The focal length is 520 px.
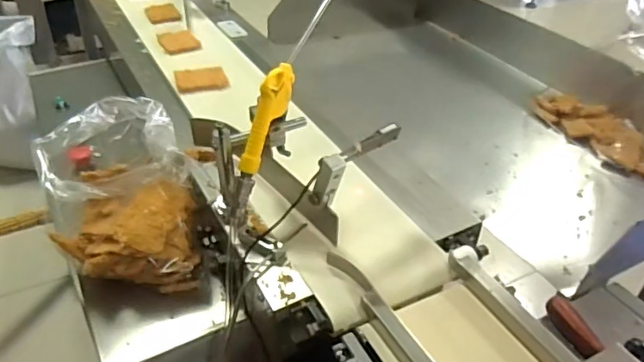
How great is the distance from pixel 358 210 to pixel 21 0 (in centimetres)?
172.0

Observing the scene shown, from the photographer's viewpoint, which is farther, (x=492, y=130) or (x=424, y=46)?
(x=424, y=46)

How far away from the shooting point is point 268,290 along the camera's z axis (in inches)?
22.50

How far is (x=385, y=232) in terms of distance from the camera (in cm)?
62.5

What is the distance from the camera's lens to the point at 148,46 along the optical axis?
1032 millimetres

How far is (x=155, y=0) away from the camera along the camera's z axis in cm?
122.9

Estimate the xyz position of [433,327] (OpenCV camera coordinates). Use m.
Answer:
(0.114, 0.149, 0.535)

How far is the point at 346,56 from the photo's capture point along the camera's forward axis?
3.396 feet

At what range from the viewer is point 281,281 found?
58.0 centimetres

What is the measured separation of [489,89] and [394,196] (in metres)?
0.405

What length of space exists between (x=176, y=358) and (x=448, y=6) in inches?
36.88

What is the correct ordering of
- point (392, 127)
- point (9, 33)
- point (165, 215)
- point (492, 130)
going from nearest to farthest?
1. point (392, 127)
2. point (165, 215)
3. point (492, 130)
4. point (9, 33)

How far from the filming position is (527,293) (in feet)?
1.921

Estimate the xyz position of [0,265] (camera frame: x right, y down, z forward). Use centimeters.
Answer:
(-95.8, 25.0, 156.3)

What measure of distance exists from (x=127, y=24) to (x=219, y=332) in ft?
2.451

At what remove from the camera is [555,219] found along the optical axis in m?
0.682

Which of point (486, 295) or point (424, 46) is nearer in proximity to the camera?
point (486, 295)

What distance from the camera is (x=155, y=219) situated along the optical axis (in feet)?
2.199

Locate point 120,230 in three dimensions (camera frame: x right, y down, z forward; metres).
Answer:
(-0.248, 0.061, 0.644)

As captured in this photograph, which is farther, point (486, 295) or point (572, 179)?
point (572, 179)

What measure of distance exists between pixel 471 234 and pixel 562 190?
0.180m

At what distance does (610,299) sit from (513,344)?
5.52 inches

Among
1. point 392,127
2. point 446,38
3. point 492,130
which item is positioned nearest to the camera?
point 392,127
